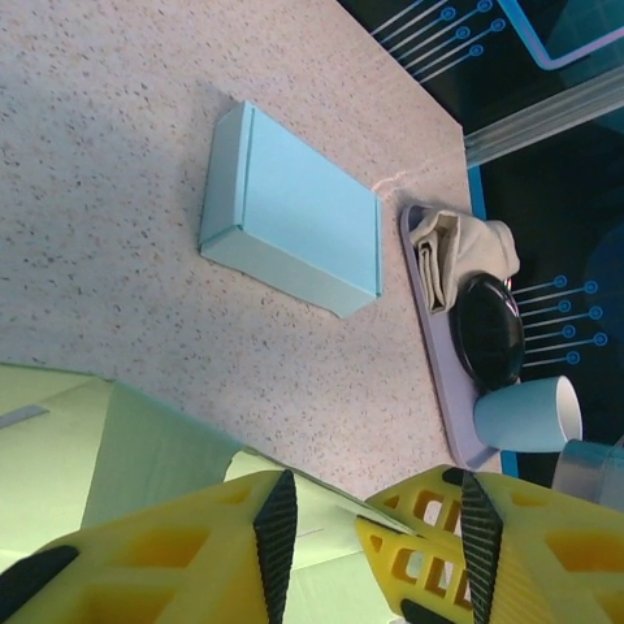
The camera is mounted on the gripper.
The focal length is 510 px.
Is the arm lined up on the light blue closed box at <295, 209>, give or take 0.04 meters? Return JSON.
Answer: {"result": false}
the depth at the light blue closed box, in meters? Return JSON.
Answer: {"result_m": 0.367}
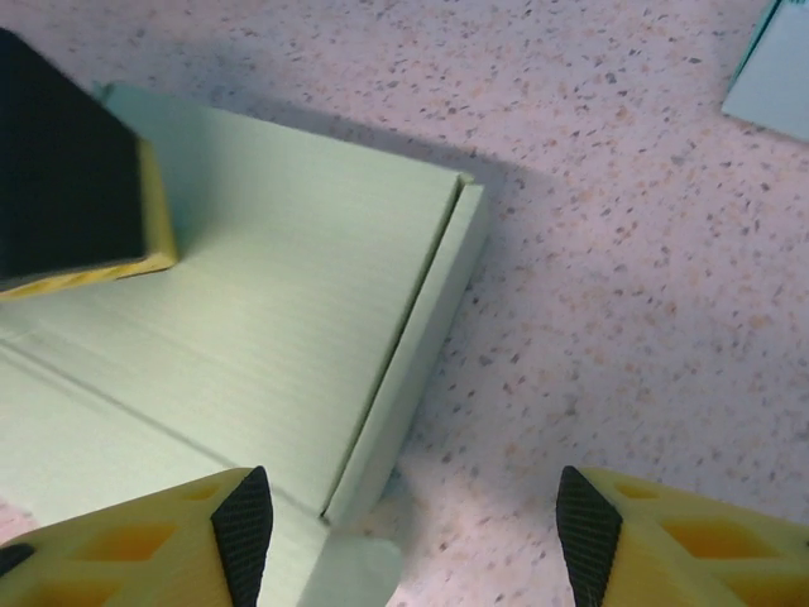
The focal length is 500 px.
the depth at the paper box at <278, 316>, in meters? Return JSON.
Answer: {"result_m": 0.146}
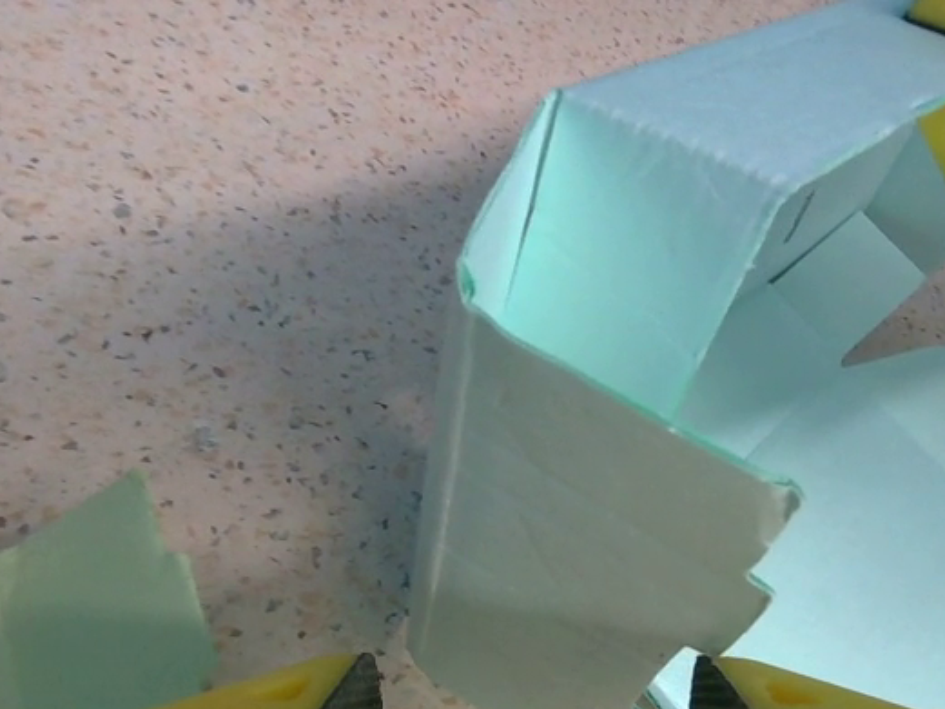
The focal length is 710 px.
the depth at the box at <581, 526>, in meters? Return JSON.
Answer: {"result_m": 0.088}
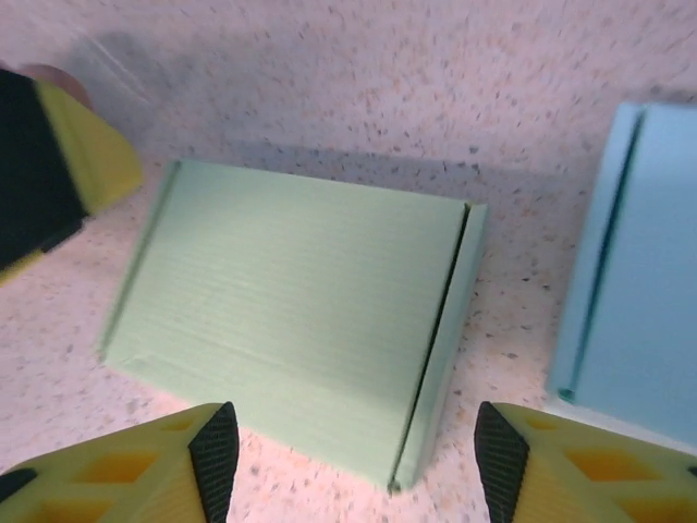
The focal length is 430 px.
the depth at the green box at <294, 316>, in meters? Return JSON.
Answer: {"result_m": 0.165}
